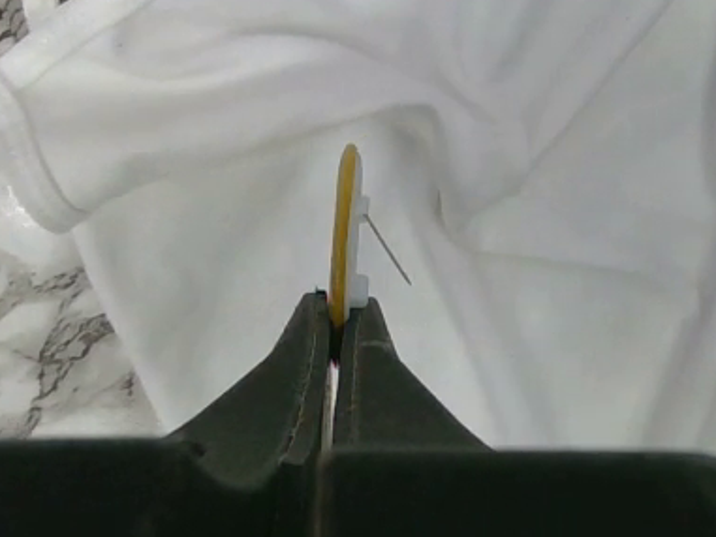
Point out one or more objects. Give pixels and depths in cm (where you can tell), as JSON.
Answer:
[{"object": "clothing", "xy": [615, 100], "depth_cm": 18.5}, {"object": "brooch", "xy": [344, 222]}]

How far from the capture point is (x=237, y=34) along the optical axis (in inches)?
6.84

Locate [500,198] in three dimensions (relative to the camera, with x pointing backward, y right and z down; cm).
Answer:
(-19.6, 3.8, -1.9)

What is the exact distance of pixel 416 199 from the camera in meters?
0.197

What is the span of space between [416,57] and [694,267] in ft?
0.319

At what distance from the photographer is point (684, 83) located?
183mm

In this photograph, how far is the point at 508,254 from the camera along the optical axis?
20.3cm

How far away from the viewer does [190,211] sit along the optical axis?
20.0 centimetres

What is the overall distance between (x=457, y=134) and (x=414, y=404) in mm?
112

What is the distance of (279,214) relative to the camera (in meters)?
0.200

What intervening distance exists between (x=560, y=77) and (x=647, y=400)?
0.101 meters

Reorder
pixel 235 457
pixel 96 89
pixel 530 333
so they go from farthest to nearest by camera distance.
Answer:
pixel 530 333 → pixel 96 89 → pixel 235 457

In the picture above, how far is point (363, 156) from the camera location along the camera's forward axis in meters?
0.193

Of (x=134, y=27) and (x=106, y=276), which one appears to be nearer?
(x=134, y=27)

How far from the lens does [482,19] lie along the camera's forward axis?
0.584 ft

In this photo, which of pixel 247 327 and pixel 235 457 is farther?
pixel 247 327

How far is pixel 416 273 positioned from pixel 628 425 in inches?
3.20

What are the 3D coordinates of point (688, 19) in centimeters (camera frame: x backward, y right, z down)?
(-17.7, 8.2, -6.2)
